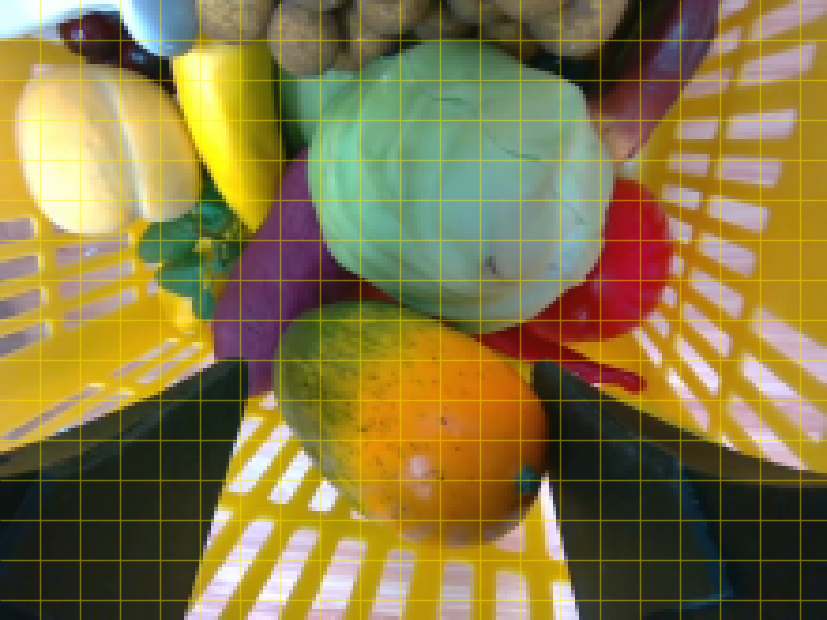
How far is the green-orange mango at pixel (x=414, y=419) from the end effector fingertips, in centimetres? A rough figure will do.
4
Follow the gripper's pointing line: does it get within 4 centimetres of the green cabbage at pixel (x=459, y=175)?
No
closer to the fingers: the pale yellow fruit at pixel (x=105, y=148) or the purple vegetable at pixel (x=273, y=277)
purple vegetable
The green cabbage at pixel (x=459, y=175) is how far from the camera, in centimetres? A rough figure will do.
13
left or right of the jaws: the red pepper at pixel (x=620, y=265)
right
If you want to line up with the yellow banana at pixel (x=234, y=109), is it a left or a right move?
left
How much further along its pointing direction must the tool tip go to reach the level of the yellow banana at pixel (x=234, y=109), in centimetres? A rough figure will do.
9
